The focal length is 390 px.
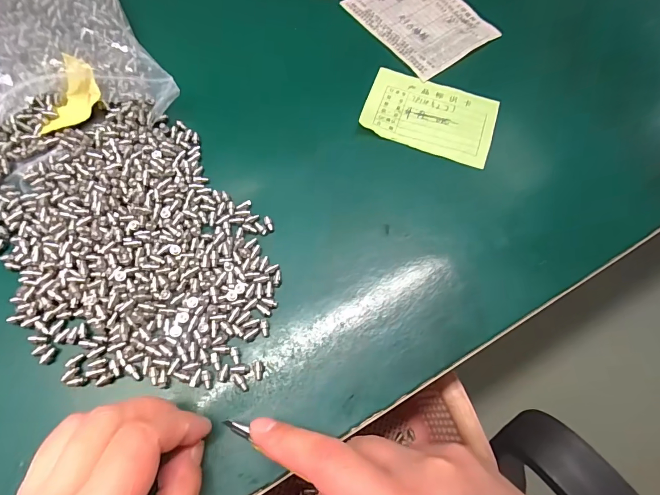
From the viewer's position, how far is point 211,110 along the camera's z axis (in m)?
0.291

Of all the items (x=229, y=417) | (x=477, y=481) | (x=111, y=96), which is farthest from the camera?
(x=111, y=96)

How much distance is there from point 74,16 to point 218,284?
24.6 cm

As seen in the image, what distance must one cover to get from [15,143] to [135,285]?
0.143m

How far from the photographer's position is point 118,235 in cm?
24.3

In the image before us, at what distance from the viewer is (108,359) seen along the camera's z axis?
218 mm

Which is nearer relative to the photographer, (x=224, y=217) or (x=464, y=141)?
(x=224, y=217)

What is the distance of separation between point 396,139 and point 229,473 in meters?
0.237

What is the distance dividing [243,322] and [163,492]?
8.9cm

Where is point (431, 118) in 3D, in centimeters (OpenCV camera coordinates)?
(7.7, -9.8, 29.4)

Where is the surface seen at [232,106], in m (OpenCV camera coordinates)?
(-0.074, -0.107, 0.294)

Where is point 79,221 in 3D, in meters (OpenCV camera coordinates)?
(-0.158, -0.016, 0.245)

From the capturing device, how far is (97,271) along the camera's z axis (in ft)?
0.772

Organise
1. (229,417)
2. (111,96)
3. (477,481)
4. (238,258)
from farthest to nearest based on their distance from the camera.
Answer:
(111,96) → (238,258) → (229,417) → (477,481)

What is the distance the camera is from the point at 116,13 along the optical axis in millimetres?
303

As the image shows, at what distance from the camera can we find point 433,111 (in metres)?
0.296

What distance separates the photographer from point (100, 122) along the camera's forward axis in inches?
10.90

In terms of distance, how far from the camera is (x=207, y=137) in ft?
0.921

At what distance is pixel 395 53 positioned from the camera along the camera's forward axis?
0.314 metres

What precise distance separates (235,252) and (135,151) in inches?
4.08

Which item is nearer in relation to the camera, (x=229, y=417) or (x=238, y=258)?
(x=229, y=417)

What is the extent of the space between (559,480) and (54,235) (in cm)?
42.6

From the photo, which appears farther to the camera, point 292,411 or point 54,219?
point 54,219
